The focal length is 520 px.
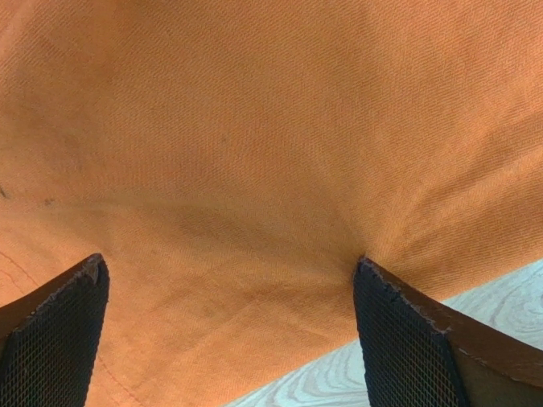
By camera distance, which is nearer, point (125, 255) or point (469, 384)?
point (469, 384)

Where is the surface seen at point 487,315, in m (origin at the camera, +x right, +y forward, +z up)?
(0.064, 0.161, -0.034)

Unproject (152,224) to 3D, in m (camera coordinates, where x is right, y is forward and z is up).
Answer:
(-0.033, 0.142, -0.006)

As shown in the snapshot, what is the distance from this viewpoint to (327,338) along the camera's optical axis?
163 mm

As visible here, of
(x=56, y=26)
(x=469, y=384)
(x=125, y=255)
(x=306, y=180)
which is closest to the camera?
(x=469, y=384)

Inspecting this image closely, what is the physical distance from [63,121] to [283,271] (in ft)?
0.233

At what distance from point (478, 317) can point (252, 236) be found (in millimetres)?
75

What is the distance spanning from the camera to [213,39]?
4.39 inches

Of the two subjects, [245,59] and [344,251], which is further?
[344,251]

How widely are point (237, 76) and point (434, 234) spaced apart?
0.213 ft

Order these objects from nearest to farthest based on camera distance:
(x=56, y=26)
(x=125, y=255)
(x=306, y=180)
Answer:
(x=56, y=26), (x=306, y=180), (x=125, y=255)

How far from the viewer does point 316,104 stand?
0.390 ft

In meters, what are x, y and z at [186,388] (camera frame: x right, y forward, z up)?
(-0.031, 0.183, -0.066)

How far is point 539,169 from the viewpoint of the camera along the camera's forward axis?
0.407ft

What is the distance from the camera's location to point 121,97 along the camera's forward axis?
0.395 feet

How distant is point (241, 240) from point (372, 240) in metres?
0.034

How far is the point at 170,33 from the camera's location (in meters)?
0.111

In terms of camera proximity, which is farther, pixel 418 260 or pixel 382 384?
pixel 418 260

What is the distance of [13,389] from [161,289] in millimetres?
76

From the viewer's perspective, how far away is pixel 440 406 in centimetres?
9.0

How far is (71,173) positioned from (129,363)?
0.080 meters

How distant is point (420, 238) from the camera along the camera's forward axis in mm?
139

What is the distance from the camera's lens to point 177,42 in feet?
0.368
